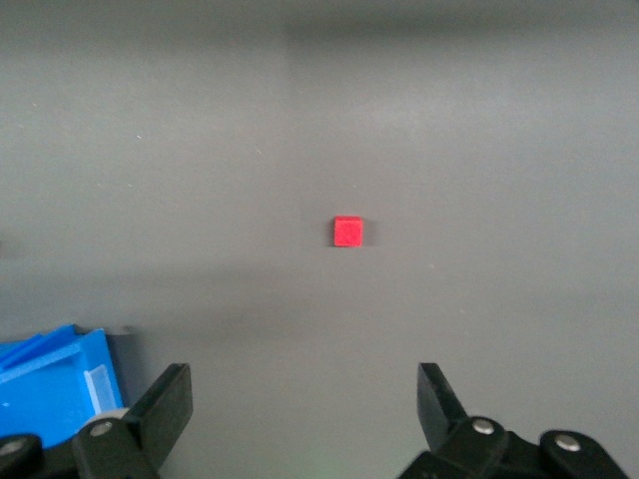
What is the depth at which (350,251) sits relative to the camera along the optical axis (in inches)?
22.38

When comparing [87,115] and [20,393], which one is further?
[20,393]

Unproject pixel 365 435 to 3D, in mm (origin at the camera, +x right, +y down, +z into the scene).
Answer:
(72, 320, 632)

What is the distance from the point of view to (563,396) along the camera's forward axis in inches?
24.05

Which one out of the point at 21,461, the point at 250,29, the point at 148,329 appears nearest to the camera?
the point at 21,461

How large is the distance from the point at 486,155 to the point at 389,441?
0.476 meters

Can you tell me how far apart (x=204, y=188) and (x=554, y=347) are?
583 mm

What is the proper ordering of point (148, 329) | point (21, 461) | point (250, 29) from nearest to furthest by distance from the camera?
point (21, 461), point (250, 29), point (148, 329)

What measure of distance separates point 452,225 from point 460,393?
0.275m

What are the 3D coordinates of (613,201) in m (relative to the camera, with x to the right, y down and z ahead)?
(0.416, -0.057, 0.546)

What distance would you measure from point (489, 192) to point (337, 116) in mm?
239

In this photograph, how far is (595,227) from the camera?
0.554 metres

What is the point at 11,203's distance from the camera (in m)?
0.562

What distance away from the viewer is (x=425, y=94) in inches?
20.49

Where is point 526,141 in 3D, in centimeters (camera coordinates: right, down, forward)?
(28.3, -13.8, 53.1)

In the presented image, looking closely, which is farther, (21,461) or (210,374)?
(210,374)

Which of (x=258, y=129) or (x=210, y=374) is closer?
(x=258, y=129)

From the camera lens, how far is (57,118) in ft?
1.757

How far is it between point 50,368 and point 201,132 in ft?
1.465

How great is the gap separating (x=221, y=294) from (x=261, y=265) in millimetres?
77

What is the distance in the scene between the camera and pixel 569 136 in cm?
52.8

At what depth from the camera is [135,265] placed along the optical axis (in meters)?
0.579

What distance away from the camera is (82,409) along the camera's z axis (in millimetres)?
624
